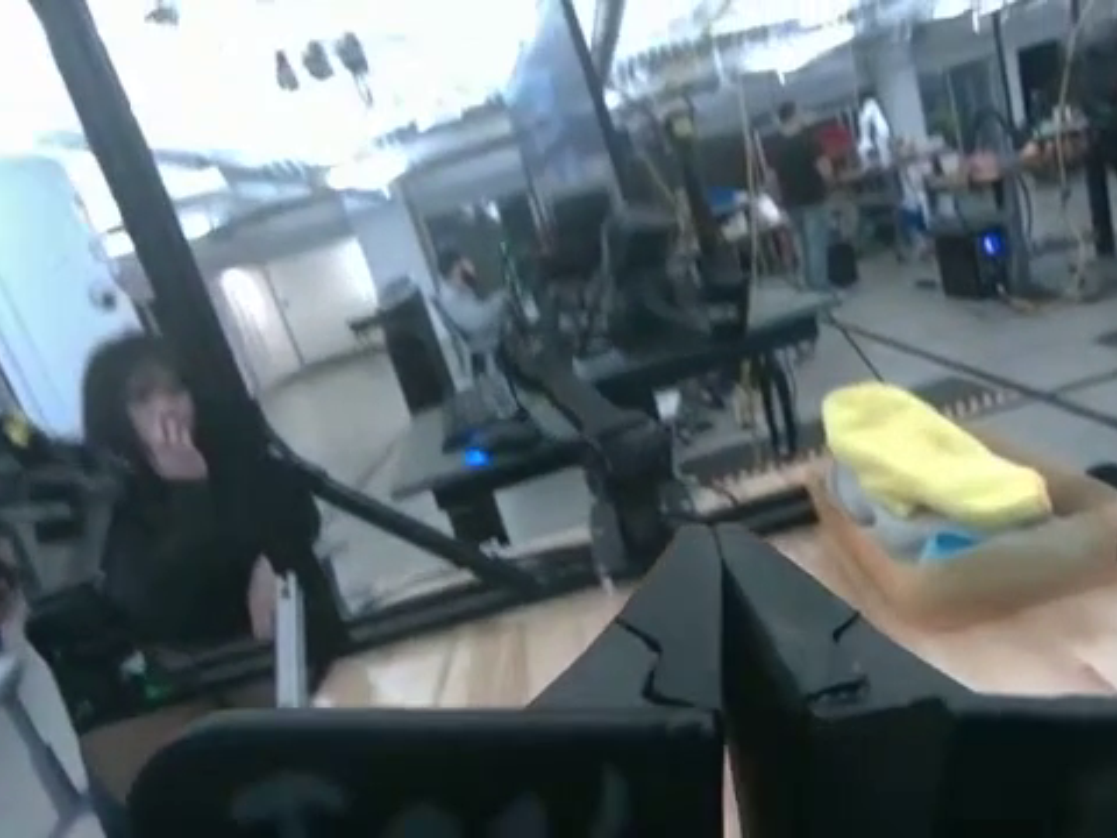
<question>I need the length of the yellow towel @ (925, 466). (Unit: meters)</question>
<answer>~0.180 m.</answer>
